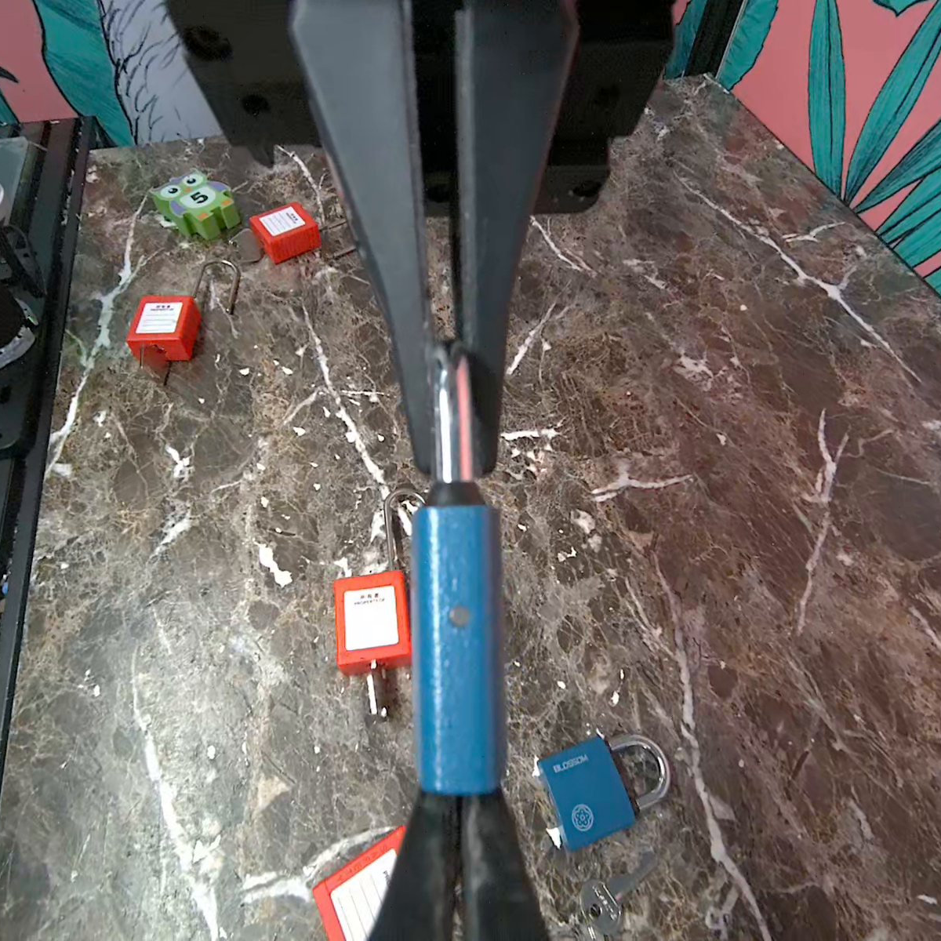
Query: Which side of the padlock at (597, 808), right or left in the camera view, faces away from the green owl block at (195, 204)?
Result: Right.
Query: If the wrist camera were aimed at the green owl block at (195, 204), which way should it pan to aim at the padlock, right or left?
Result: Right.
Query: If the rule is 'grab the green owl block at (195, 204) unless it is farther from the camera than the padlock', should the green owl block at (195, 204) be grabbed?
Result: No.
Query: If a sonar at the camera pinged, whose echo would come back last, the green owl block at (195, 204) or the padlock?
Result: The green owl block.
